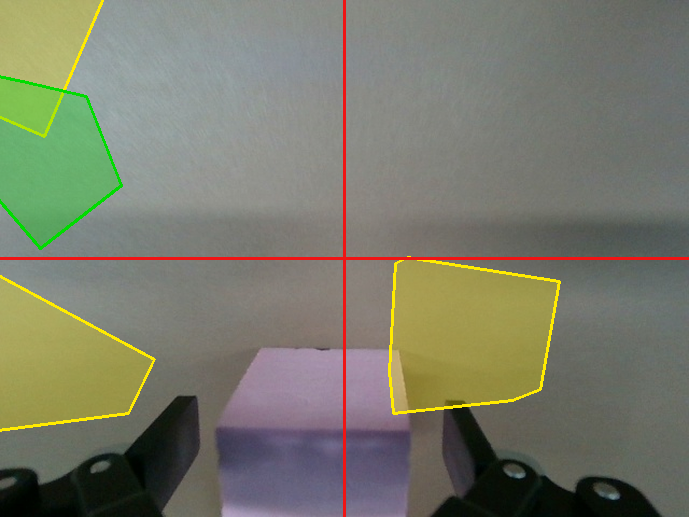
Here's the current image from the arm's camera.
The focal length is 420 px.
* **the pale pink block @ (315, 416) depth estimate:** 12.8 centimetres
